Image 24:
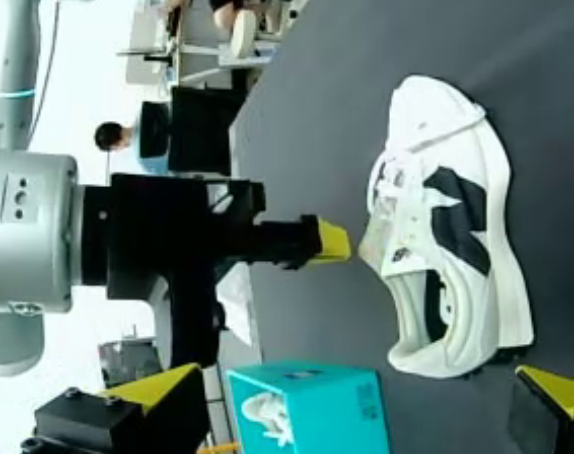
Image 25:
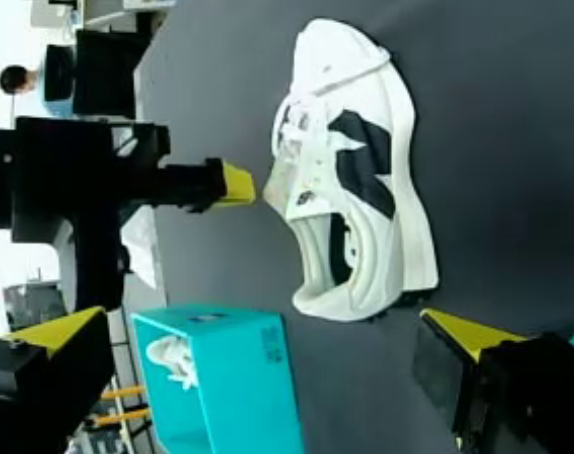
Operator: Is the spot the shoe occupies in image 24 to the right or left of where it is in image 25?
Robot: right
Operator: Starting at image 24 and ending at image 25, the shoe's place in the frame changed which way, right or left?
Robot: left
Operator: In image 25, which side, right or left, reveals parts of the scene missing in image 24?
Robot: right
